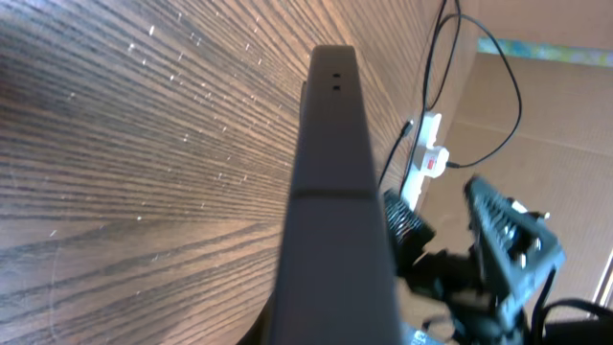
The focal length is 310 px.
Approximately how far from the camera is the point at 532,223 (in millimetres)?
228

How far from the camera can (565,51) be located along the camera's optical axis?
0.788 meters

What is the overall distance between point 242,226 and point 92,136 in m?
0.112

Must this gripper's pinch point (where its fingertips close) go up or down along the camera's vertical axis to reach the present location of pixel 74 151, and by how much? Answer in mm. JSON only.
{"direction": "up", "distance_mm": 41}

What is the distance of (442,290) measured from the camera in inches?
10.56

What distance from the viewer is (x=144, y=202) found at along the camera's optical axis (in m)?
0.141

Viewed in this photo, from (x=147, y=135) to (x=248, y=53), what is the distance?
69 millimetres

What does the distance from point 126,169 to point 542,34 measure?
0.953 meters

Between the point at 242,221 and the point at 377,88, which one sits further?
the point at 377,88

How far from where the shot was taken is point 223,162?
17.6cm

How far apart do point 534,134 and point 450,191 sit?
255mm

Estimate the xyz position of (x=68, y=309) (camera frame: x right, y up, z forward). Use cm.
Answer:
(-9.9, -5.6, 12.7)

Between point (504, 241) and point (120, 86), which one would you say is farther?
point (504, 241)

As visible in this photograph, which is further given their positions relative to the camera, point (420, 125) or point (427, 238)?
point (420, 125)

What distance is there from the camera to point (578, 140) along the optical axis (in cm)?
76.3

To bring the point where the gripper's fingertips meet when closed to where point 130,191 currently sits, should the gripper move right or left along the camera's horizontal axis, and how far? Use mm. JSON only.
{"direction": "left", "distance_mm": 76}

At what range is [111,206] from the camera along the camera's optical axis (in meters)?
0.129

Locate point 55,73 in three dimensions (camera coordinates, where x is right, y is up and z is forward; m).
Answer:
(-0.082, 0.032, 0.100)

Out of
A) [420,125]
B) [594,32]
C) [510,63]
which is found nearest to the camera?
[420,125]

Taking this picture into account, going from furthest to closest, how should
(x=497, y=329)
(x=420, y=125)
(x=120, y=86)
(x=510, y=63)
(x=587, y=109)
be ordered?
(x=510, y=63)
(x=587, y=109)
(x=420, y=125)
(x=497, y=329)
(x=120, y=86)

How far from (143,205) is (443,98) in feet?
2.239

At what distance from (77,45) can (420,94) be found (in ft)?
1.549

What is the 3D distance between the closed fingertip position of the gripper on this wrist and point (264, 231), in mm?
142

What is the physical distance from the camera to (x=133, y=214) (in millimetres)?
139

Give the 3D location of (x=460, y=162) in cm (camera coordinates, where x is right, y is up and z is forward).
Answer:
(43.8, 3.1, 88.9)

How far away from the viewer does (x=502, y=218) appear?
0.737 ft

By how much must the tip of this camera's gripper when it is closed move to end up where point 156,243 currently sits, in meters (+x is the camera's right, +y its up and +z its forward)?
(-0.074, -0.001, 0.059)
